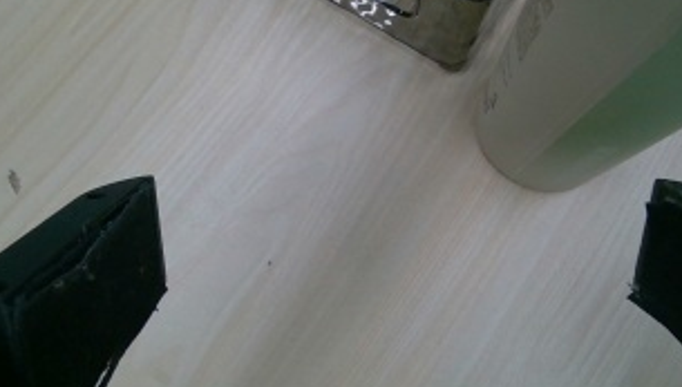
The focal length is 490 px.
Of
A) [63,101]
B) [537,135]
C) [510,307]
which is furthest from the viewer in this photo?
[63,101]

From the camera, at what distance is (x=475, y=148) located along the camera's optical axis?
278mm

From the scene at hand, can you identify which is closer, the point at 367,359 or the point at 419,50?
the point at 367,359

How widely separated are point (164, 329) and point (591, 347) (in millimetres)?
226

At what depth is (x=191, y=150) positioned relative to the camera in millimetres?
291

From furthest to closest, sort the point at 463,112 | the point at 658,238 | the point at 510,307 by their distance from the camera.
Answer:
the point at 463,112, the point at 510,307, the point at 658,238

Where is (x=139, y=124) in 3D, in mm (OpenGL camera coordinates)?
(-123, 43, -298)

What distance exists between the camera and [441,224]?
0.886ft

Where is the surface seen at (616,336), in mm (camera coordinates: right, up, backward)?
(143, -74, -250)

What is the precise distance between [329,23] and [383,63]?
44 mm

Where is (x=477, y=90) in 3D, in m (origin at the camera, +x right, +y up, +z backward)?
(0.082, 0.062, -0.285)

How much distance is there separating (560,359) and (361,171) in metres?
0.144

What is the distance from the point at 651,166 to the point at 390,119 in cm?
15.0

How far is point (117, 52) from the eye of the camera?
31.0 cm

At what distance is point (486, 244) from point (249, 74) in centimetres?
17.3

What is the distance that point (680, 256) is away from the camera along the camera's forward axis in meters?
0.079

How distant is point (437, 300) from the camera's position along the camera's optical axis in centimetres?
26.2

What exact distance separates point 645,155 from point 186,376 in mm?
281

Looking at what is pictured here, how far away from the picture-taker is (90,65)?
1.016 feet

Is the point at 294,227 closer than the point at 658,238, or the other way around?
the point at 658,238

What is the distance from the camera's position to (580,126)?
0.182 metres

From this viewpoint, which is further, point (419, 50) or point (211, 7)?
point (211, 7)

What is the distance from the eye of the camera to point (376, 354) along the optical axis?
0.258 m
